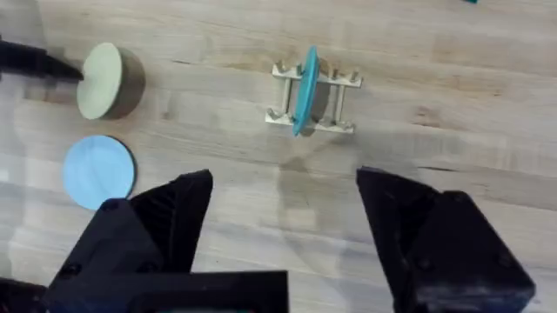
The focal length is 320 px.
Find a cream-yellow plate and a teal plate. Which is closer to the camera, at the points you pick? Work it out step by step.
Cream-yellow plate: pixel (99, 85), depth ≈ 48.3 cm
Teal plate: pixel (306, 92), depth ≈ 35.6 cm
Comparison: 35.6 < 48.3
Answer: teal plate
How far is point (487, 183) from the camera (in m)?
0.443
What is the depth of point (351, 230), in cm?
45.9
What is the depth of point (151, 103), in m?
0.488
